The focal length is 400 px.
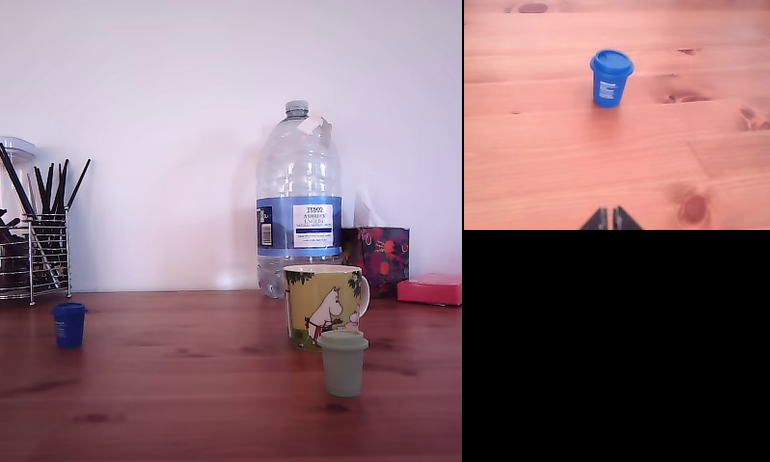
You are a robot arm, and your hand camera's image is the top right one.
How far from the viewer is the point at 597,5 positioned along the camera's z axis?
511 mm

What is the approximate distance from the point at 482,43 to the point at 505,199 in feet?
0.667

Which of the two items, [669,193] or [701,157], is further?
[701,157]

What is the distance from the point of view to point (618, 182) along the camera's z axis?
0.285 metres

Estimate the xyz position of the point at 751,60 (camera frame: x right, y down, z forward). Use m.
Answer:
(0.147, -0.059, 0.453)

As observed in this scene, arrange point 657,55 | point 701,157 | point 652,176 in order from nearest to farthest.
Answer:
1. point 652,176
2. point 701,157
3. point 657,55

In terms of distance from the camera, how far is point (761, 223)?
0.907ft

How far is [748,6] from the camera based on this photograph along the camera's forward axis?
57.2 centimetres

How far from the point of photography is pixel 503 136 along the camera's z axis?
305mm

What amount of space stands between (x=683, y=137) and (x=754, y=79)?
0.440 ft

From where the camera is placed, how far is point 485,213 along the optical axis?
0.814 feet

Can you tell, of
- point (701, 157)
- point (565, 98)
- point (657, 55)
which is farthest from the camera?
point (657, 55)

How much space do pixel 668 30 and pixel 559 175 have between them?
269 mm

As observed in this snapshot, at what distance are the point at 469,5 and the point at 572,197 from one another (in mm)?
304

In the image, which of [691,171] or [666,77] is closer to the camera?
[691,171]

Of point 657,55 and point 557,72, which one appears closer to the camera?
point 557,72

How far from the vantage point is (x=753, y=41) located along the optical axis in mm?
489

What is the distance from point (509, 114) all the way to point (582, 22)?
18.6 cm

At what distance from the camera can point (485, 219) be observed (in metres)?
0.245

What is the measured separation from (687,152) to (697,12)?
27.5 cm

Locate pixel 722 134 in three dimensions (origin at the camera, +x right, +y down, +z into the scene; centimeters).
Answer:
(9.0, 1.6, 34.6)

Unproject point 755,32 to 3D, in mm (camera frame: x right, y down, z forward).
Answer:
(169, -101, 509)

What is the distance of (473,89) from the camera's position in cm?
34.5
